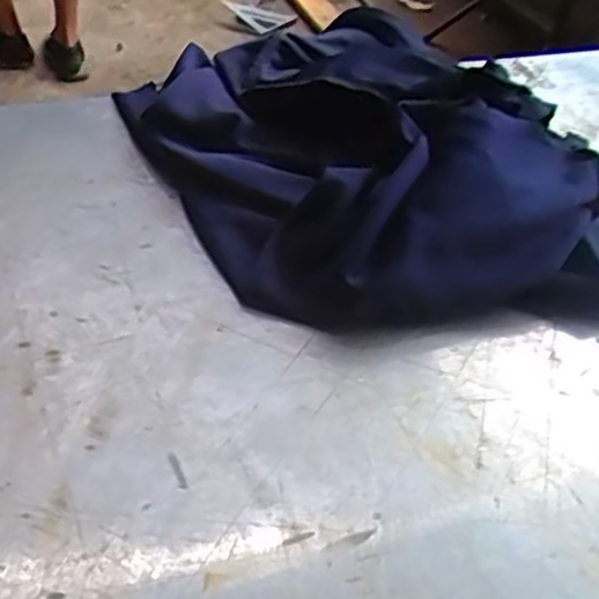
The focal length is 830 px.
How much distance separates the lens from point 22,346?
1.245 ft

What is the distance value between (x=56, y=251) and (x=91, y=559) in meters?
0.183

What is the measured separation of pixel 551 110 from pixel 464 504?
0.281m

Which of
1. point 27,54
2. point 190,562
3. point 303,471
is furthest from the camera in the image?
point 27,54

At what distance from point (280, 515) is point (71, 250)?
0.192 m

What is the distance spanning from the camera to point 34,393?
1.179 feet

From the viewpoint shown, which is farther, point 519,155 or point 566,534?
point 519,155

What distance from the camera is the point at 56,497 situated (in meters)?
0.322

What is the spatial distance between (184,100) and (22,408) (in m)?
0.233

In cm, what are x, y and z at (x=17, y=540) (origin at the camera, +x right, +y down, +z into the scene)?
(-10.4, 8.9, 30.7)

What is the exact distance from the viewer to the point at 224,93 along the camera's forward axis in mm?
512

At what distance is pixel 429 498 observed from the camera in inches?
13.26

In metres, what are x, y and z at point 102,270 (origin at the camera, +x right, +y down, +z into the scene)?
(-0.100, -0.015, 0.423)

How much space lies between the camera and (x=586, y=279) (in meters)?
0.427

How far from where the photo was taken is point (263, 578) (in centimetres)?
30.4

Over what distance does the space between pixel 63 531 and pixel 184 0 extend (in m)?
2.608

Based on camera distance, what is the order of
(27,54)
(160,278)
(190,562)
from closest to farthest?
(190,562)
(160,278)
(27,54)

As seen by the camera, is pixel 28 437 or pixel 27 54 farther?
pixel 27 54

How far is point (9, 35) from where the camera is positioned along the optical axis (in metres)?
2.218

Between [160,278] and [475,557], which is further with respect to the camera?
[160,278]

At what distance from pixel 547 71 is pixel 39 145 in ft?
1.307

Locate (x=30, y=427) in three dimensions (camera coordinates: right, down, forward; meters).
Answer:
(-0.112, 0.053, 0.348)

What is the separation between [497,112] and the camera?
1.466 ft
